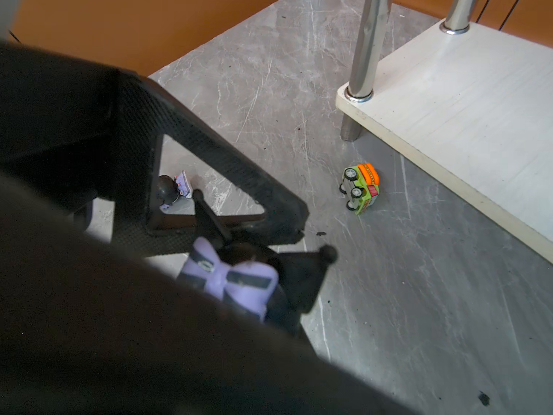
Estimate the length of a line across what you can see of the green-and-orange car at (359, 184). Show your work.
Actual size: about 4.3 cm
Endpoints: (352, 166), (368, 205)
Size in pixels = sqrt((368 - 352)^2 + (205 - 166)^2) = 42 px
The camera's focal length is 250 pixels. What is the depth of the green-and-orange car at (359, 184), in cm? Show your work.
Distance from the camera = focal length * actual size / size in pixels = 250 * 4.3 / 42 = 25.6 cm
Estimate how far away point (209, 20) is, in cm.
54.3
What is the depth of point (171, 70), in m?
0.50
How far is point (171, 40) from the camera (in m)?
0.53
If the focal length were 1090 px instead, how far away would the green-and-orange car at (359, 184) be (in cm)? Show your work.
Distance from the camera = focal length * actual size / size in pixels = 1090 * 4.3 / 42 = 111.6 cm
